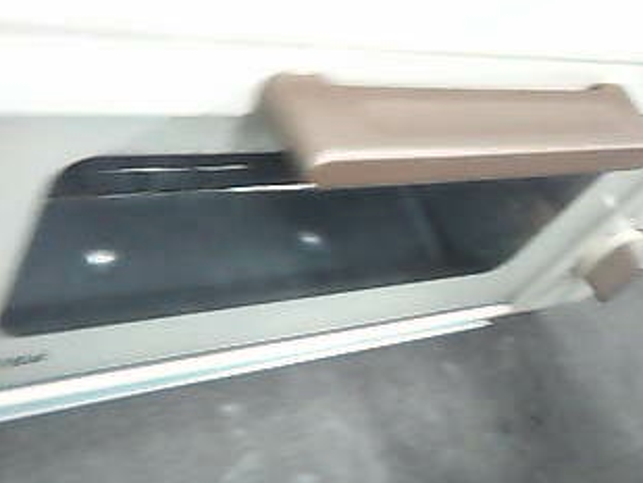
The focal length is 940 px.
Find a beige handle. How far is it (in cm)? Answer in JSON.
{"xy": [352, 134], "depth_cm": 22.3}
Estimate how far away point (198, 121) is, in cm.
22.9
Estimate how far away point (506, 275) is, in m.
0.434
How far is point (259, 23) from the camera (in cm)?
20.6
